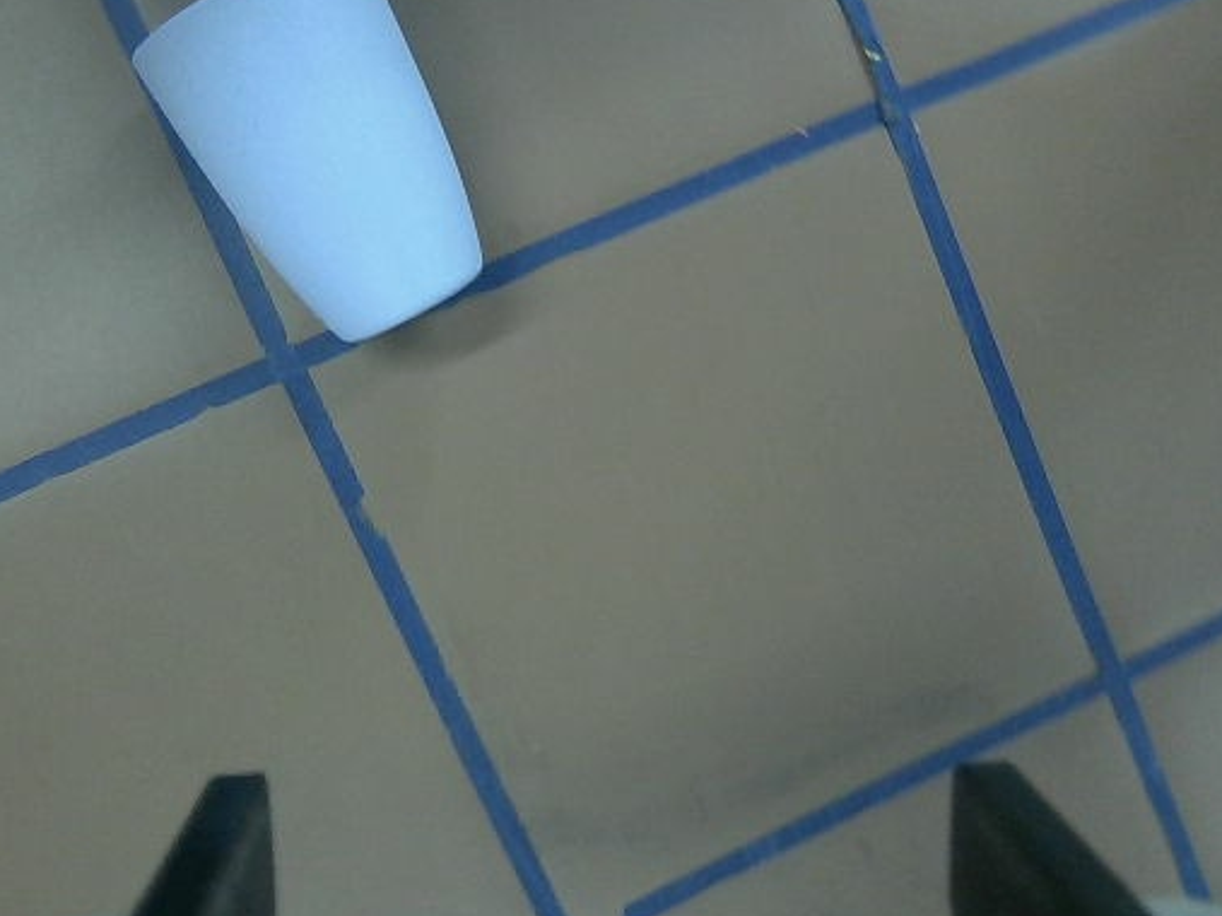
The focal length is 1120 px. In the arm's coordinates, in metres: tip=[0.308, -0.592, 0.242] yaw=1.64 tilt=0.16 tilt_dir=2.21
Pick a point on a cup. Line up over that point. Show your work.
Cup: pixel (283, 75)
Spot straight below the gripper: (463, 532)
Offset right in the picture ≈ -0.053 m
Offset up in the picture ≈ 0.144 m
Picture right, in the arm's axes = (cos(yaw), sin(yaw)) = (cos(1.64), sin(1.64)) = (-0.069, 0.998)
Picture up, in the arm's axes = (-sin(yaw), cos(yaw)) = (-0.998, -0.069)
Move = offset right · picture right + offset up · picture up = -0.053 · (-0.069, 0.998) + 0.144 · (-0.998, -0.069) = (-0.140, -0.063) m
Goal = tip + move = (0.308, -0.592) + (-0.140, -0.063) = (0.168, -0.655) m
Distance to move = √((-0.140)² + (-0.063)²) = 0.154 m
Lined up already (within 0.02 m)? 0.154 ≥ 0.02, so no
